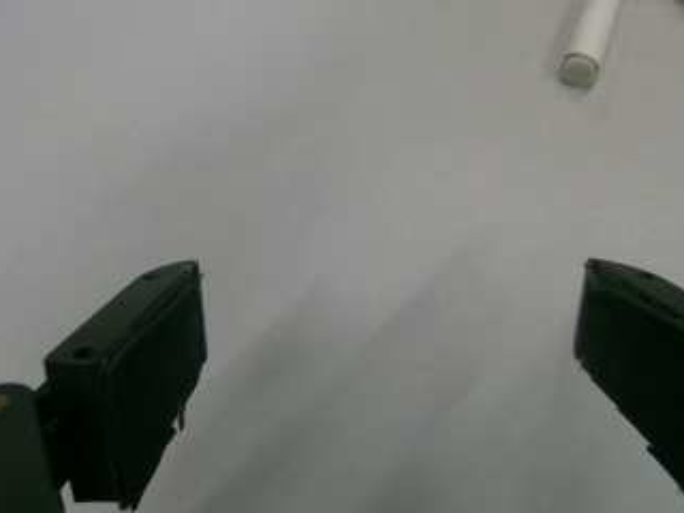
Where along the depth axis is point x=567, y=210, counting from the camera?
[1] 2.9 inches [2] 5.7 inches
2
Where along the depth axis is point x=644, y=178, counting from the camera?
[1] 5.8 inches [2] 2.8 inches
1
Where along the depth axis is point x=627, y=308, counting from the camera?
[1] 8.3 inches [2] 1.9 inches [3] 3.1 inches [4] 5.1 inches
3
Where along the depth axis is point x=375, y=381, counting from the camera?
[1] 4.9 inches [2] 3.1 inches
1
Where along the depth axis is point x=28, y=283, counting from the camera?
[1] 2.5 inches [2] 11.7 inches [3] 5.4 inches
3
Where along the depth axis is point x=95, y=28, counting from the camera?
[1] 14.2 inches [2] 7.1 inches
2
Give me the range from the camera to point x=554, y=319.
[1] 2.9 inches [2] 5.1 inches
2
I'd like to know the distance between point x=627, y=308 and point x=644, y=178.
[1] 3.6 inches [2] 6.8 inches
1
